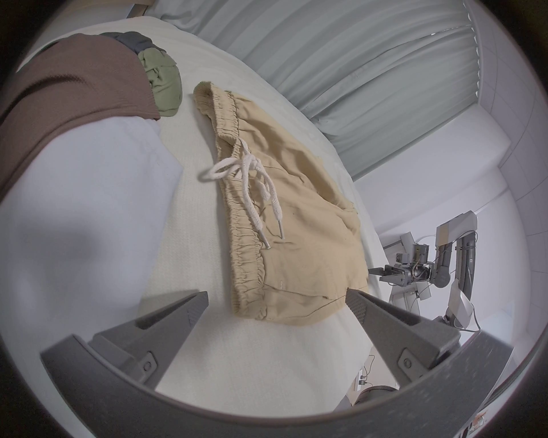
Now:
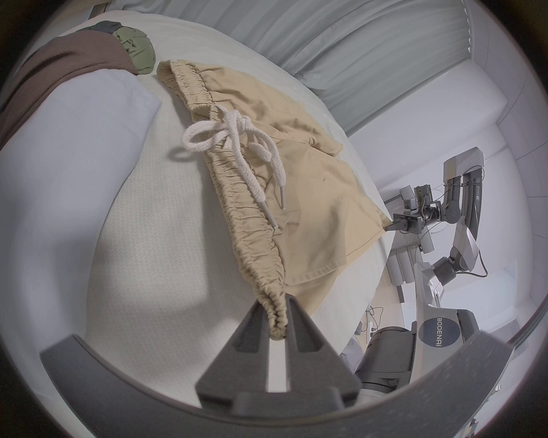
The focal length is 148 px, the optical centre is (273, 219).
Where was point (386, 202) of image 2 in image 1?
[386, 247]
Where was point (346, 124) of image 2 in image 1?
[354, 169]
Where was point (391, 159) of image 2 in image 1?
[394, 206]
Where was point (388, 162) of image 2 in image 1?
[391, 208]
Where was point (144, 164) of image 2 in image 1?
[163, 258]
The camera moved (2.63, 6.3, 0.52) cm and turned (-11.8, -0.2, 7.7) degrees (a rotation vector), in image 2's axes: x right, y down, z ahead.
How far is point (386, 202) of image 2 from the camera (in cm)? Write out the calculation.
Same point in image 1: (386, 247)
Lens distortion: too large to triangulate
Estimated depth ≈ 196.7 cm
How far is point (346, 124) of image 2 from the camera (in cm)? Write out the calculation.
Same point in image 1: (354, 169)
Lens distortion: too large to triangulate
Estimated depth ≈ 160.0 cm
